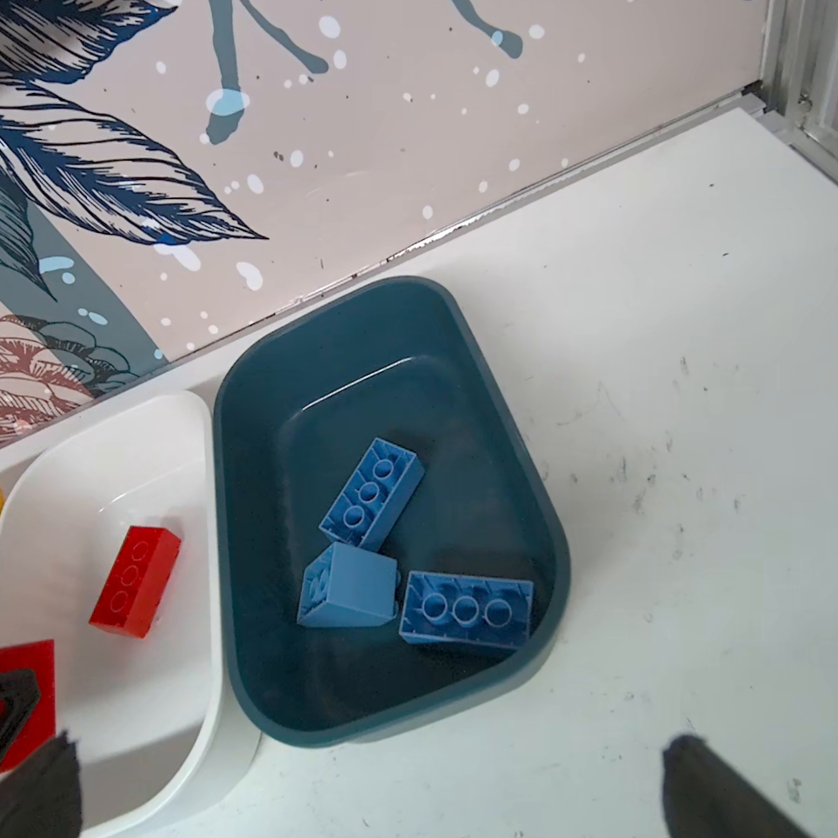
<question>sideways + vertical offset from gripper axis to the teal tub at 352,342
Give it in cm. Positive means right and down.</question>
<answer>-0.9, 4.3</answer>
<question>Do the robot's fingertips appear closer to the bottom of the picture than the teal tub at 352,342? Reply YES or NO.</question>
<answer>YES</answer>
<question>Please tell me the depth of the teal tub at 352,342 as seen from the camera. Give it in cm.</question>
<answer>40.1</answer>
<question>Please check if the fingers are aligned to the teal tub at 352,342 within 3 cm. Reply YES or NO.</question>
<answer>NO</answer>
